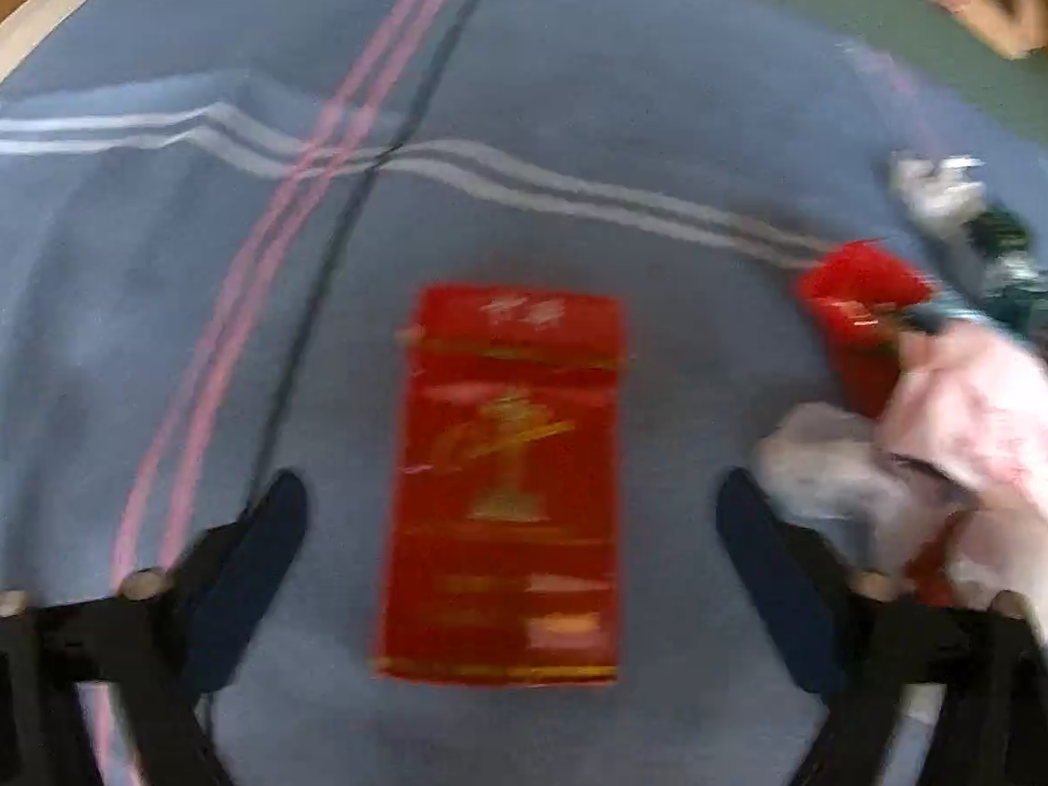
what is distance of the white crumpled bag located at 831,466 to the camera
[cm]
13.2
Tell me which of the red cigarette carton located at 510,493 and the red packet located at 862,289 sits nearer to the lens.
red cigarette carton
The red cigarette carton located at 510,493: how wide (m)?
0.055
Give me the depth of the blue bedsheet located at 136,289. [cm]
16.0
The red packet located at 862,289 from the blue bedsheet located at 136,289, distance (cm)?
25.0
